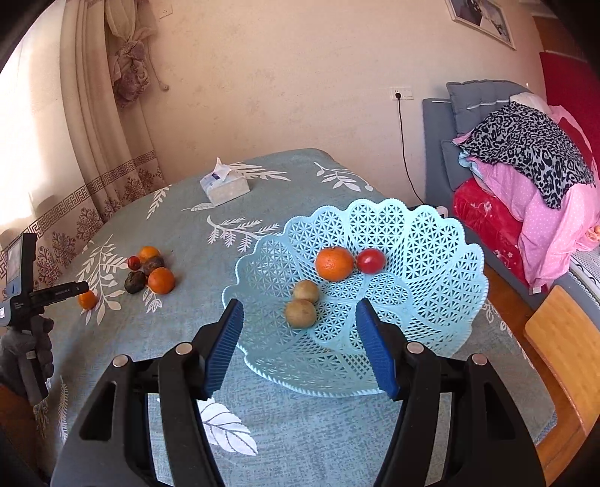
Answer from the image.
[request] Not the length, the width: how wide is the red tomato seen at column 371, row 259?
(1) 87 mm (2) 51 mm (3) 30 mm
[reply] 3
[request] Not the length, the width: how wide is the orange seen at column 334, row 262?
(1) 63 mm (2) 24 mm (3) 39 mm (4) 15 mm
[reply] 3
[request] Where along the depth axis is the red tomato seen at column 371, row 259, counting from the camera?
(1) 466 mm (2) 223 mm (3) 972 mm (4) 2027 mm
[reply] 2
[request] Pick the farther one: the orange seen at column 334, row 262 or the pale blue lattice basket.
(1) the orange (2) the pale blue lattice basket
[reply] 1
